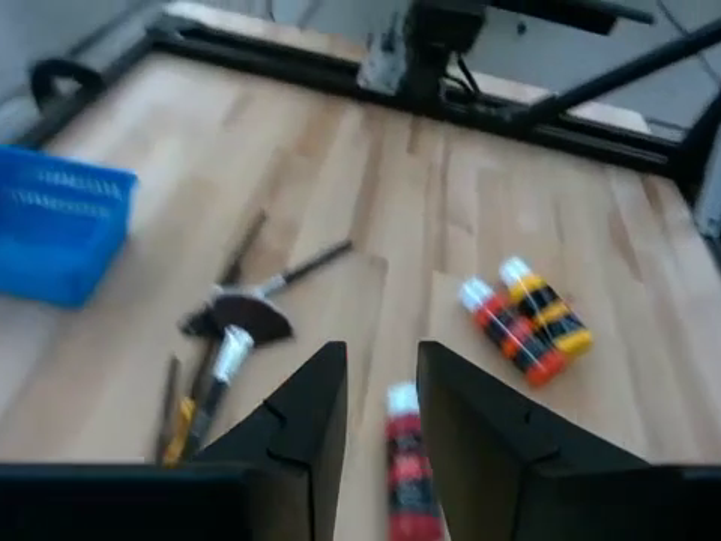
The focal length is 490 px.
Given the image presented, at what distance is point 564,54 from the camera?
2976mm

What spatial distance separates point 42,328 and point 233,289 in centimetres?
14.1

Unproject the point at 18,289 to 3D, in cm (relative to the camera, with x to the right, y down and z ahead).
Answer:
(-25.3, 1.4, 34.7)

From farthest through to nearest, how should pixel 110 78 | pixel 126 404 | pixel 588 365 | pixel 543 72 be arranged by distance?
pixel 543 72 → pixel 110 78 → pixel 588 365 → pixel 126 404

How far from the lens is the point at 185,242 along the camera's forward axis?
0.428 m

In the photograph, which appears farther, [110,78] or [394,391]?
[110,78]

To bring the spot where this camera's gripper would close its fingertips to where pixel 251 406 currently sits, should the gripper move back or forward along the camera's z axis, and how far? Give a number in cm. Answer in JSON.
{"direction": "forward", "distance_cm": 22.8}

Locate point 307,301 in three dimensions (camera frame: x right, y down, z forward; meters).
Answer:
(-0.045, 0.026, 0.410)

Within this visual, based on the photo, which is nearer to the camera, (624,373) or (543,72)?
(624,373)

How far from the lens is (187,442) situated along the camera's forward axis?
1.008 ft

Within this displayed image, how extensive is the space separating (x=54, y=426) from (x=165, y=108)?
1.269 ft

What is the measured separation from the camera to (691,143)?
627mm

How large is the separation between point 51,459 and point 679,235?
2.135ft

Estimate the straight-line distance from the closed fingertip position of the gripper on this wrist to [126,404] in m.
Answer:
0.277

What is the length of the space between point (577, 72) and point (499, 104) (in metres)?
2.564

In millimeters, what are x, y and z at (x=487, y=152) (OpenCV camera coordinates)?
(159, -149, 621)

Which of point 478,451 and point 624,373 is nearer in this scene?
point 478,451

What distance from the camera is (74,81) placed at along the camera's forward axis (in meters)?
0.532

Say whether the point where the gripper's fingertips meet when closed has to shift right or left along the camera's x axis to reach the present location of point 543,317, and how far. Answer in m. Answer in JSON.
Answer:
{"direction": "right", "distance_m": 0.146}

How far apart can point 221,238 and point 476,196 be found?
287mm

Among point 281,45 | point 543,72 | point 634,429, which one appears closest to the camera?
point 634,429

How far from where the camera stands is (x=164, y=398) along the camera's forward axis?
0.328m

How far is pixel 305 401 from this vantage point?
0.074 metres

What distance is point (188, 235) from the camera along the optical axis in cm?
43.4

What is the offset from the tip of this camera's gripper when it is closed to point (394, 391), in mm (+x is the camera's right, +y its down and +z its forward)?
(18, 65, 232)

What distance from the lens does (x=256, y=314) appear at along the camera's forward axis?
1.237 ft
